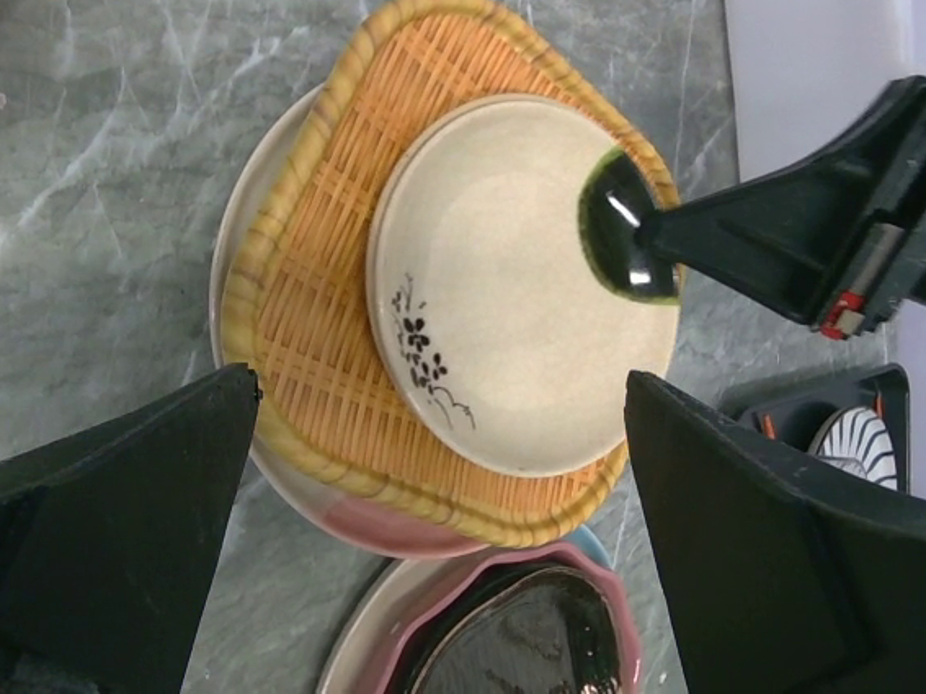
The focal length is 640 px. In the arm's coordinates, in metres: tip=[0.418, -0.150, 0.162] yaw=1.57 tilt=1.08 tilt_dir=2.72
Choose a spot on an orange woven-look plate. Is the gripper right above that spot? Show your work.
Orange woven-look plate: at (436, 49)
Spot straight below the gripper: (298, 367)
Offset right in the picture ≈ 0.051 m
Offset up in the picture ≈ 0.122 m
Picture right, in the arm's axes = (cos(yaw), sin(yaw)) = (cos(1.57), sin(1.57)) = (0.001, 1.000)
Picture up, in the arm's axes = (-sin(yaw), cos(yaw)) = (-1.000, 0.001)
Move = offset right · picture right + offset up · picture up = 0.051 · (0.001, 1.000) + 0.122 · (-1.000, 0.001) = (-0.122, 0.051) m
Target = tip + move = (0.418, -0.150) + (-0.122, 0.051) = (0.296, -0.099) m
Distance to move = √((-0.122)² + 0.051²) = 0.132 m
Lined up (within 0.02 m)? 0.132 ≥ 0.02, so no
